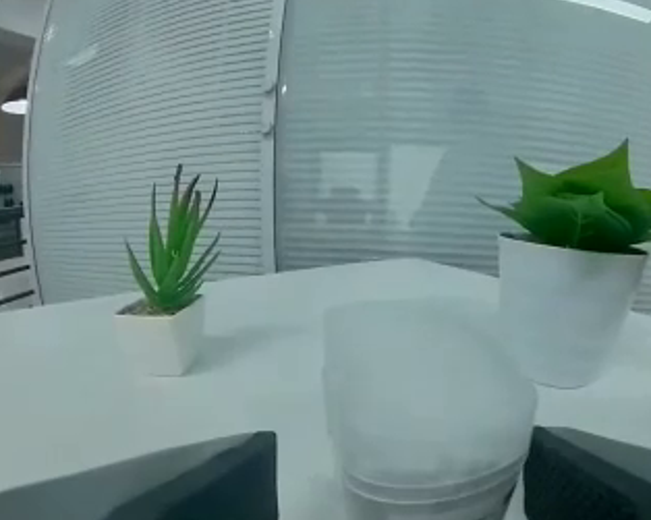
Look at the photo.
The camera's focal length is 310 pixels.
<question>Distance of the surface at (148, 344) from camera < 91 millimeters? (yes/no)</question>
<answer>No.</answer>
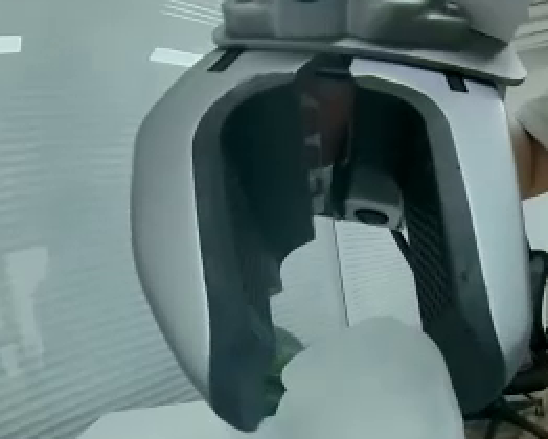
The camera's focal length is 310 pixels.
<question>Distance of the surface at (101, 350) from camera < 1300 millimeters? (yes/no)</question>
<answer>Yes.</answer>
